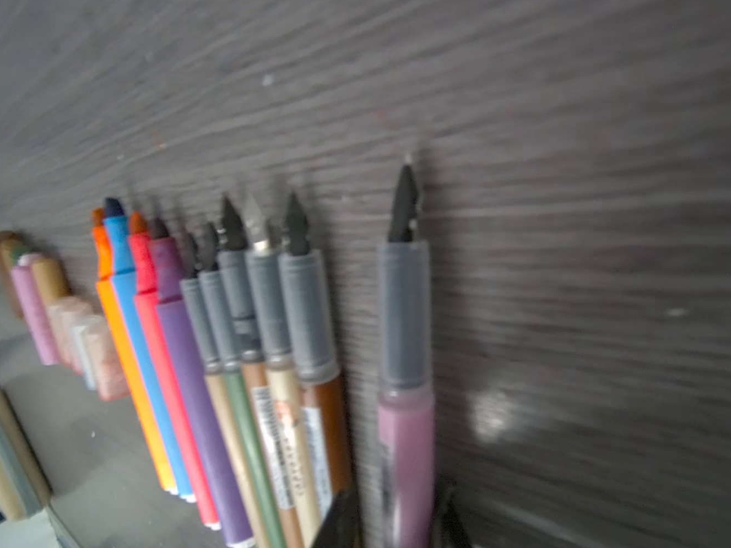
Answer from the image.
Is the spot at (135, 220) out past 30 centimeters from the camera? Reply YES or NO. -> NO.
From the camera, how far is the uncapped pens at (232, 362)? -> 11.6 centimeters or so.
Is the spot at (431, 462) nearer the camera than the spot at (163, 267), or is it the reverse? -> The spot at (431, 462), I think.
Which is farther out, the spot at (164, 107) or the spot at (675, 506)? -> The spot at (164, 107), I'd say.
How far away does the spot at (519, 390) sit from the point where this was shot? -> It's 7.0 centimeters away.
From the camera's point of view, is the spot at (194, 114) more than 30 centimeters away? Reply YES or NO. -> NO.
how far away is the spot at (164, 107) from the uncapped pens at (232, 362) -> Approximately 7.6 centimeters.
